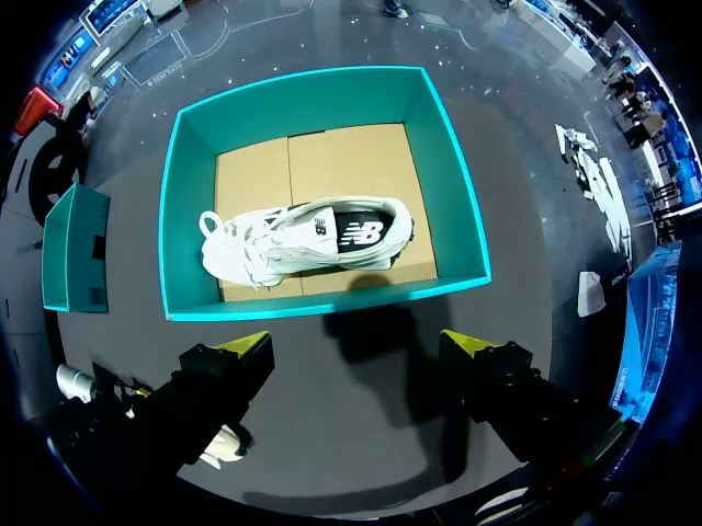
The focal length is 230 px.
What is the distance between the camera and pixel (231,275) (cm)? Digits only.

27.6

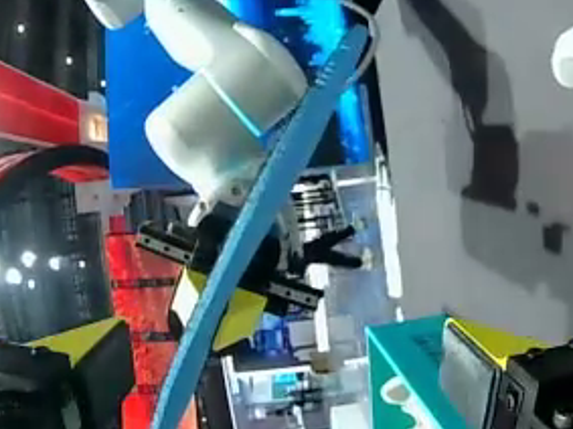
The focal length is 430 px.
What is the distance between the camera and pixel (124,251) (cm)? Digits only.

634.0

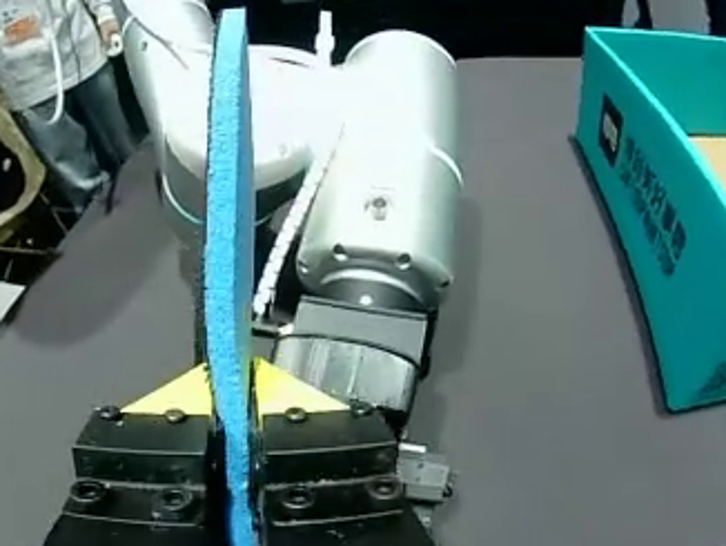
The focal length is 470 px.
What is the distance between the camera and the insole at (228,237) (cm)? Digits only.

9.5

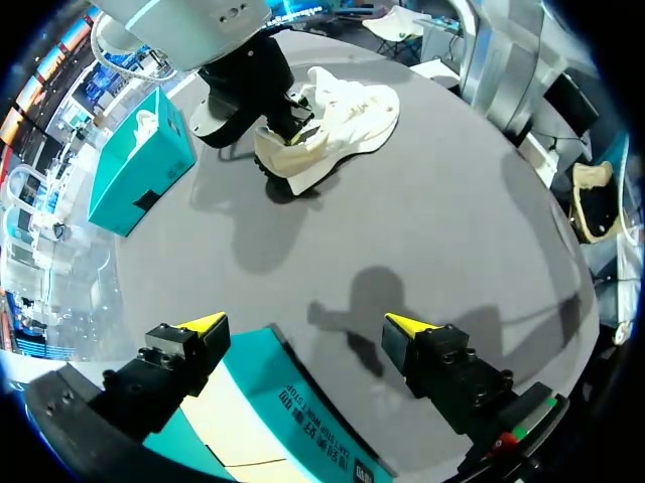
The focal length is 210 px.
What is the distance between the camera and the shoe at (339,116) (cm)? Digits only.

25.7

